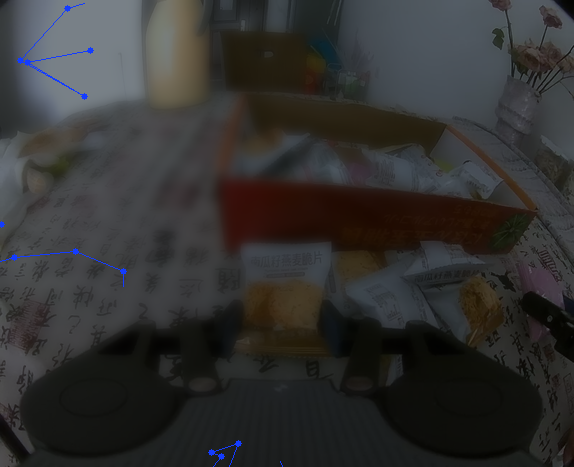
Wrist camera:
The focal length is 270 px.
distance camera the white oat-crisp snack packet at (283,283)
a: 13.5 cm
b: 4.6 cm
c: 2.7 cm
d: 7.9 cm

a

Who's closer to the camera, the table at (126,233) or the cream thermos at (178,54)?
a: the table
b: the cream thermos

a

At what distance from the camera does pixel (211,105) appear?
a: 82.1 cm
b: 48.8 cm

b

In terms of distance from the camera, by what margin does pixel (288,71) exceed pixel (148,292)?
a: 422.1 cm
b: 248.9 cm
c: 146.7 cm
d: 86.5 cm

d

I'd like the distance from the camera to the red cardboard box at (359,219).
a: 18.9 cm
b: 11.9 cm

a

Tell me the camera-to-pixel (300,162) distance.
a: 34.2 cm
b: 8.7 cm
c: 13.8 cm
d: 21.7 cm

d

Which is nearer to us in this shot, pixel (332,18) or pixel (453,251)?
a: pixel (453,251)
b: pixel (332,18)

a

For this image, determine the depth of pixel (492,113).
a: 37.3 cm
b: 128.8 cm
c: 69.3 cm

c

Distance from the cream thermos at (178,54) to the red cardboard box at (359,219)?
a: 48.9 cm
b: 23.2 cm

a

